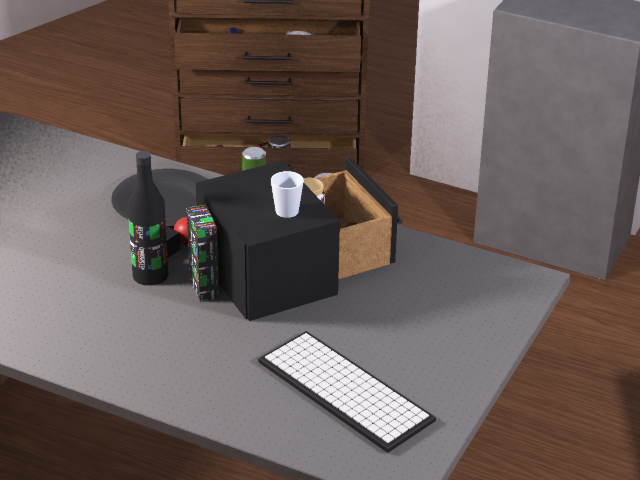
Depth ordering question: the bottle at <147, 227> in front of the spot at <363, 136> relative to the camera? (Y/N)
Y
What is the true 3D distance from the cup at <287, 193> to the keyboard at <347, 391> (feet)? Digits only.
1.4
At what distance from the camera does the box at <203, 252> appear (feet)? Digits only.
10.3
